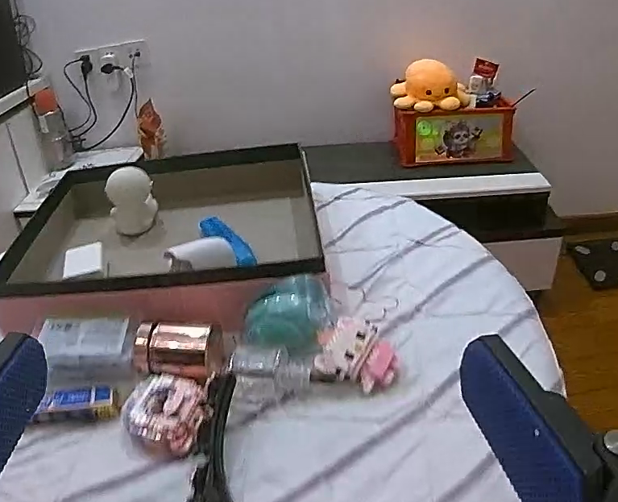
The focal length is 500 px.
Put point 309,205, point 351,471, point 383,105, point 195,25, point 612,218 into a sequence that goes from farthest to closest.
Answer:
point 612,218
point 383,105
point 195,25
point 309,205
point 351,471

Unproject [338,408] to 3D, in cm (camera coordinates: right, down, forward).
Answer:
(2.1, 10.1, 30.7)

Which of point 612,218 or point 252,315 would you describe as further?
point 612,218

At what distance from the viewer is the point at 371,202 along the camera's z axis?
52.7 cm

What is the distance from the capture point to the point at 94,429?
29.5 centimetres

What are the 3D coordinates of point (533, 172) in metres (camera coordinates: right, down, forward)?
(0.620, -0.200, 1.251)

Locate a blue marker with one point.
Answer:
(226, 234)

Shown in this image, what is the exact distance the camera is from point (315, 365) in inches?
12.65

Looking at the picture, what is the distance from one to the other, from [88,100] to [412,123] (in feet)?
3.306

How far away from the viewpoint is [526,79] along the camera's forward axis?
139.8 centimetres

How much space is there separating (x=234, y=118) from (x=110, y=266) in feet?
3.620

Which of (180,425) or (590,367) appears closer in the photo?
(180,425)

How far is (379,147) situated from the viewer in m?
1.470

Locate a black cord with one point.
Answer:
[216,453]

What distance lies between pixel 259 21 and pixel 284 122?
1.053ft

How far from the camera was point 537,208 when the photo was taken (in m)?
1.229

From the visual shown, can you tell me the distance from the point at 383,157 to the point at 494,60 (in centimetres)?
47.4

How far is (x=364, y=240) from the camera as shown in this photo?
1.533ft

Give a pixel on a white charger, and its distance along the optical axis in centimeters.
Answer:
(85, 259), 42.8 centimeters

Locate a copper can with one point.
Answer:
(180, 348)

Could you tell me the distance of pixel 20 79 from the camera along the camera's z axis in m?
1.289
